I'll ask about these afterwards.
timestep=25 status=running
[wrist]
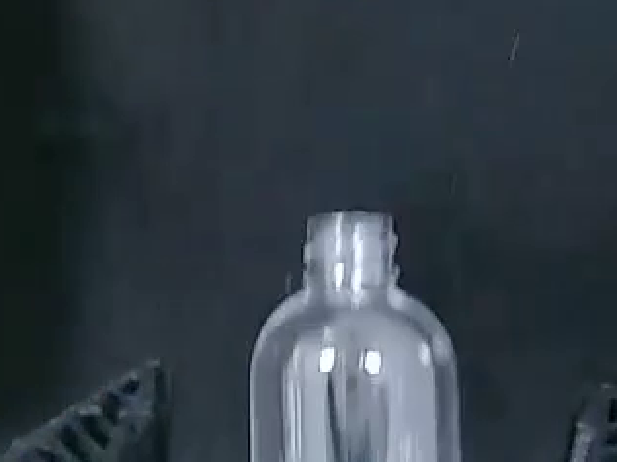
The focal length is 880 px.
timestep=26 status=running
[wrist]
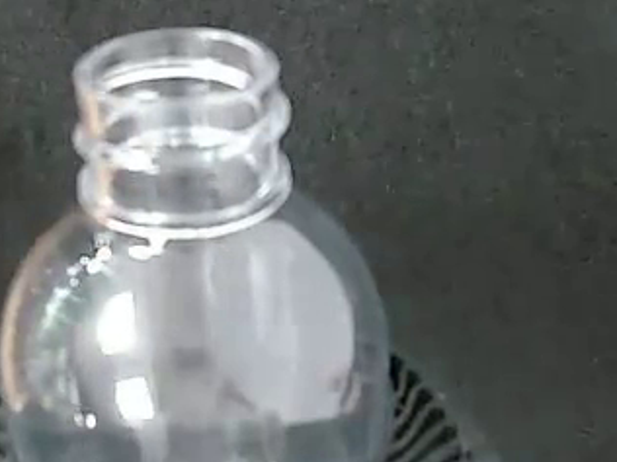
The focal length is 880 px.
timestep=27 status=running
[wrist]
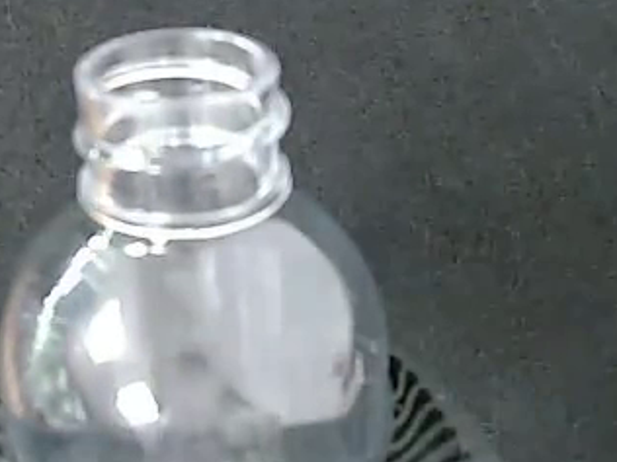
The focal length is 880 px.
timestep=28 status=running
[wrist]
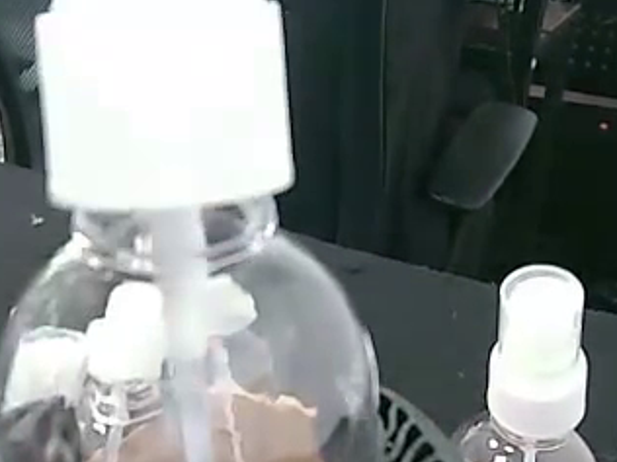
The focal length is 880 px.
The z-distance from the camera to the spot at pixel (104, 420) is 9.6 cm.
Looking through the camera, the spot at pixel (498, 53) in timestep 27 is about 21.5 cm away.
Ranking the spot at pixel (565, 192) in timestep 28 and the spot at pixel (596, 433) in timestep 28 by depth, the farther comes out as the spot at pixel (565, 192) in timestep 28.
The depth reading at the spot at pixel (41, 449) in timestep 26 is 10.1 cm.
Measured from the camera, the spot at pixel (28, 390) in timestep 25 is 19.6 cm away.
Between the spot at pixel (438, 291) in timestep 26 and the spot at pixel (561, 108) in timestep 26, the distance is 5.1 cm.
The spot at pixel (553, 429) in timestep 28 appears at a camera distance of 23.0 cm.
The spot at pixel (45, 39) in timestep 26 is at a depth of 21.7 cm.
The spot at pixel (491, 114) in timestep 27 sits 21.2 cm from the camera.
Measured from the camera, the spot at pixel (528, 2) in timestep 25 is 20.7 cm away.
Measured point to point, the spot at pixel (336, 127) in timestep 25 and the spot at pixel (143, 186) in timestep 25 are 4.6 cm apart.
